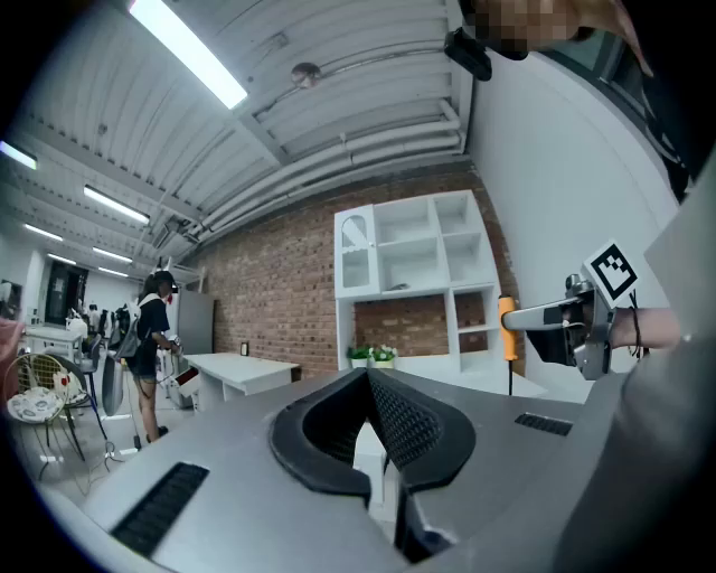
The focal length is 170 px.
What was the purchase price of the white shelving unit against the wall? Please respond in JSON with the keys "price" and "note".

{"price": null, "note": "The purchase price of the shelving unit cannot be determined from the photo."}

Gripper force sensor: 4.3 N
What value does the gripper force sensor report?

The gripper force sensor reports 4.3 N.

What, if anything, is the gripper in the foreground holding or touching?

A white object is visible between the black jaws, but it is not clear whether the gripper is touching it.

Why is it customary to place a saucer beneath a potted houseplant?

A saucer catches excess water that drains from the pot and protects the surface beneath it.

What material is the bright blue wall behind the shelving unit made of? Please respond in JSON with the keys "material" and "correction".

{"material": "brick", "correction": "The wall behind the shelving unit is reddish-brown, not bright blue."}

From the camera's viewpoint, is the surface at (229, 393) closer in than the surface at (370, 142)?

Yes.

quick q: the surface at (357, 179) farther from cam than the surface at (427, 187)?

Yes.

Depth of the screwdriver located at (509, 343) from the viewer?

About 0.2 metres.

